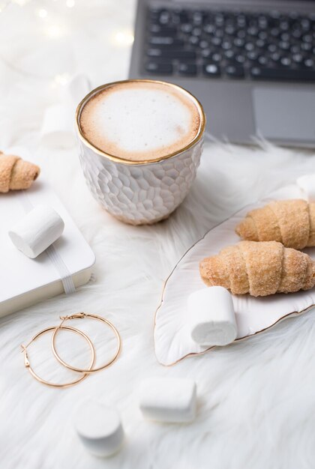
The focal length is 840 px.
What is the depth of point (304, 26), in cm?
70.7
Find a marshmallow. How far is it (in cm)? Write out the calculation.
Location: (211, 317)
Opposite edges: (206, 288), (217, 345)
Size in pixels = √((217 − 206)² + (345 − 288)²) = 58 px
Actual size ≈ 3.5 cm
Distance = focal length × actual size ÷ size in pixels = 840 × 3.5 ÷ 58 = 50.7 cm
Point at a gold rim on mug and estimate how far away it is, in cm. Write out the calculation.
Location: (145, 161)
Opposite edges: (76, 123), (205, 122)
Size in pixels = √((205 − 76)² + (123 − 122)²) = 129 px
Actual size ≈ 8.2 cm
Distance = focal length × actual size ÷ size in pixels = 840 × 8.2 ÷ 129 = 53.4 cm
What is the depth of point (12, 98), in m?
0.673
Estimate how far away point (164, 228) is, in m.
0.587
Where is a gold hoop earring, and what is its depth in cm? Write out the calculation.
Location: (44, 380)
Opposite edges: (25, 365), (93, 348)
Size in pixels = √((93 − 25)² + (365 − 348)²) = 70 px
Actual size ≈ 4.3 cm
Distance = focal length × actual size ÷ size in pixels = 840 × 4.3 ÷ 70 = 51.6 cm
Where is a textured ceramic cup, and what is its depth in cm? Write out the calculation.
Location: (140, 177)
Opposite edges: (85, 175), (194, 174)
Size in pixels = √((194 − 85)² + (175 − 174)²) = 109 px
Actual size ≈ 7.1 cm
Distance = focal length × actual size ÷ size in pixels = 840 × 7.1 ÷ 109 = 54.7 cm
